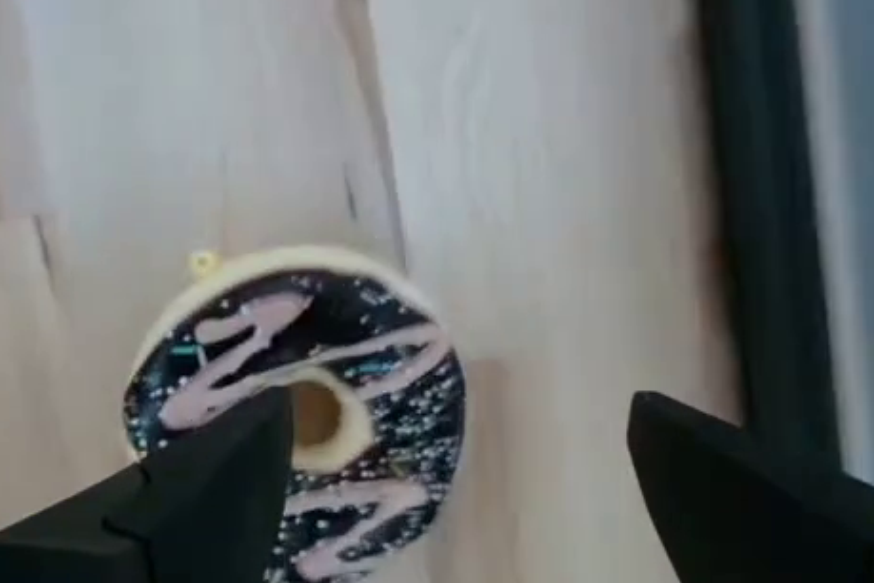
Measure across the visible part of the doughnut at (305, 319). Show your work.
Physical size ≈ 7.7 cm
Opposite edges: (190, 288), (430, 525)
Apparent size = √((430 − 190)² + (525 − 288)²) = 337 px
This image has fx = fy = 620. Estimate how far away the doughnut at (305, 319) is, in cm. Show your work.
Distance from the camera = focal length × physical size ÷ apparent size = 620 × 7.7 ÷ 337 = 14.2 cm
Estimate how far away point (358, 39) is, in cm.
16.4
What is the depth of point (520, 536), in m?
0.18
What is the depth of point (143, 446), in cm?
13.2
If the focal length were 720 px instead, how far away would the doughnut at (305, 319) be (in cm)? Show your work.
Distance from the camera = focal length × physical size ÷ apparent size = 720 × 7.7 ÷ 337 = 16.5 cm
